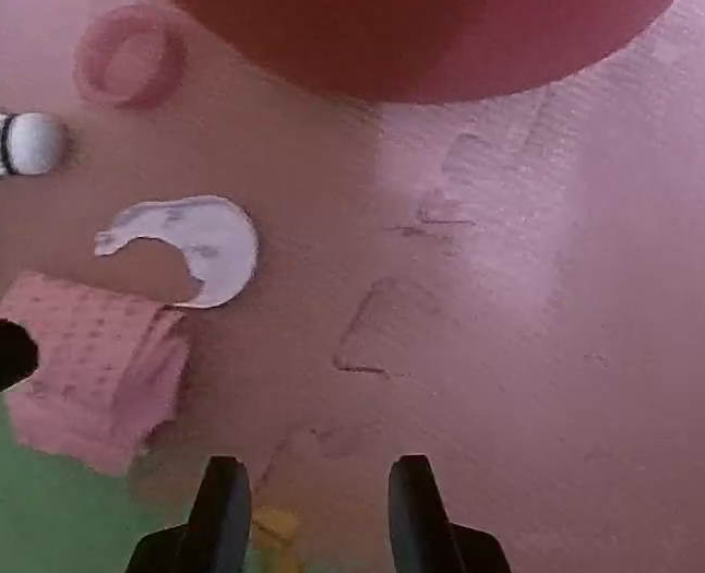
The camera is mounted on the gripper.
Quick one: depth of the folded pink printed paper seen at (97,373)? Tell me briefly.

Looks like 0.239 m.

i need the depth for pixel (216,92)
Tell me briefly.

That's 0.252 m.

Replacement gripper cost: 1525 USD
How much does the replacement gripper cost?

1525 USD

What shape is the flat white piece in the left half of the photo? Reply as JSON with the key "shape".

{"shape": "crescent"}

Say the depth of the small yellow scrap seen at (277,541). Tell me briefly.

Around 0.236 m.

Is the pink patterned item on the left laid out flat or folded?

folded

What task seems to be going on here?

picking up small items from a surface

